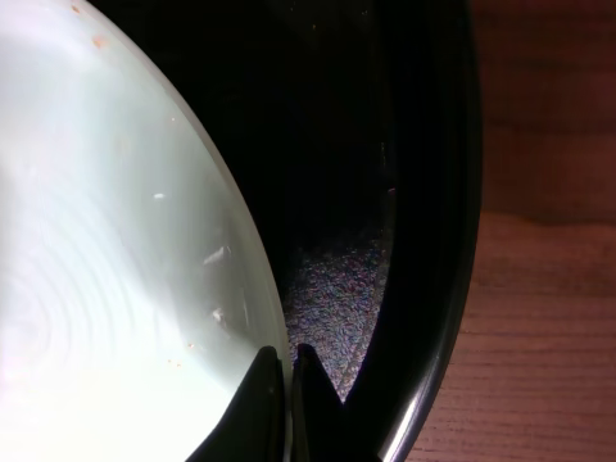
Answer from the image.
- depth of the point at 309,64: 115 millimeters
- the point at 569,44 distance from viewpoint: 115 millimeters
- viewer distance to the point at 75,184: 104 millimeters
